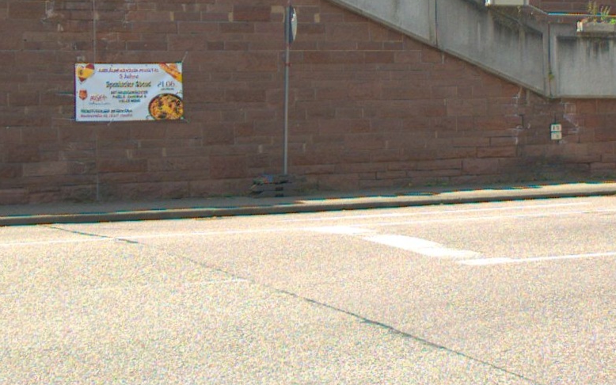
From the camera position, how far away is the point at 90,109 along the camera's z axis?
19912mm

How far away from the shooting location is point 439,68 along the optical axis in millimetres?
22151

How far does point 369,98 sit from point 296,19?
83.6 inches

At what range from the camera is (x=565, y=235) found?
13067 mm

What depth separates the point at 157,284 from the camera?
400 inches

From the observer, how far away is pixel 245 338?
25.8 ft

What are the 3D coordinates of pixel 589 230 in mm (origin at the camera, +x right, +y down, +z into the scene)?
(2952, 387, 13361)

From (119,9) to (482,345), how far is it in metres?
13.6

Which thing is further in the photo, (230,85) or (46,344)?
(230,85)

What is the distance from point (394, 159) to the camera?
71.8 feet

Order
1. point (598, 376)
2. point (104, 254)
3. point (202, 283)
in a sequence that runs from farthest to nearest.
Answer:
point (104, 254) > point (202, 283) > point (598, 376)

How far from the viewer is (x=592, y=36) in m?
23.1

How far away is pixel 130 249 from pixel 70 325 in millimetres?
4076

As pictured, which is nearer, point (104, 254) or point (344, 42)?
point (104, 254)

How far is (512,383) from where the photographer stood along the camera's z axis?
6.70m

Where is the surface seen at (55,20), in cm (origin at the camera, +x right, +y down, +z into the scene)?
(-388, -252, 1965)

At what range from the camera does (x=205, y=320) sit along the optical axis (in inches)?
333

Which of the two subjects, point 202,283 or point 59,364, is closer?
point 59,364

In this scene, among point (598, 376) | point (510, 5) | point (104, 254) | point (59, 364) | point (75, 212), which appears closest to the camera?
point (598, 376)

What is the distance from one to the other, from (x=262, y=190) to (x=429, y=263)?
956 centimetres

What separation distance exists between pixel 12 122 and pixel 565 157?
9897mm

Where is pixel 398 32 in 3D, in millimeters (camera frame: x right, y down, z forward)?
(1563, -2617, 21874)

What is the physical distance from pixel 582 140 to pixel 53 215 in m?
10.2
